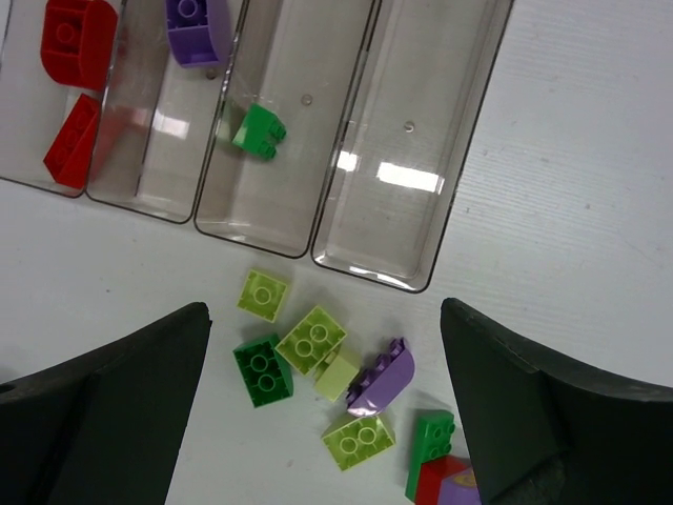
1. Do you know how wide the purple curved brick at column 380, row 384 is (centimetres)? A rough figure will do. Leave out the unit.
3
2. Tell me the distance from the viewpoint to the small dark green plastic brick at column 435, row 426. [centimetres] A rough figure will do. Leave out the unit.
30
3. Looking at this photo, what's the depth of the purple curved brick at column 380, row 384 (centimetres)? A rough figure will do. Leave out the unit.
30
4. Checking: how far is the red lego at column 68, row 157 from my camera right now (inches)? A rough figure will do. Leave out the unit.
12
